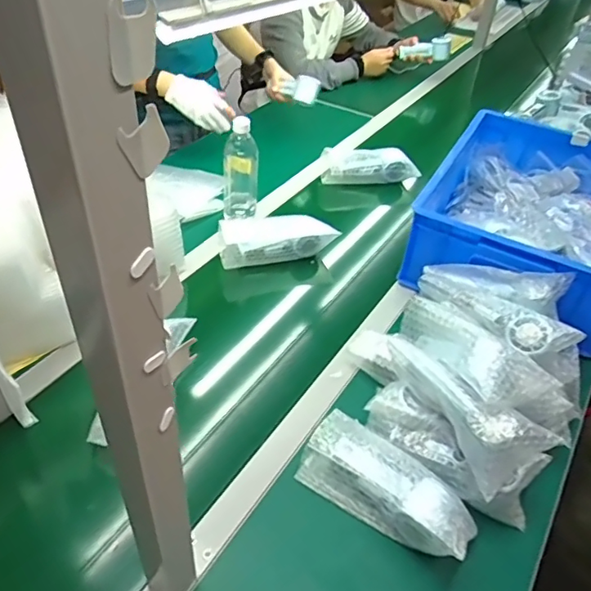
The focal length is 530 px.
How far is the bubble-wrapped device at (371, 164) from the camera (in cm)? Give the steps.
Endpoints: (321, 175), (421, 175)
Actual size ~ 23.0 cm
Apparent size = 421 - 321 = 100 px
Distance from the camera = focal length * actual size / apparent size = 530 * 23.0 / 100 = 121.9 cm
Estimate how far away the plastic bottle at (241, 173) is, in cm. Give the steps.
Endpoints: (241, 115), (241, 218)
Actual size ~ 19.9 cm
Apparent size = 218 - 115 = 103 px
Distance from the camera = focal length * actual size / apparent size = 530 * 19.9 / 103 = 102.4 cm
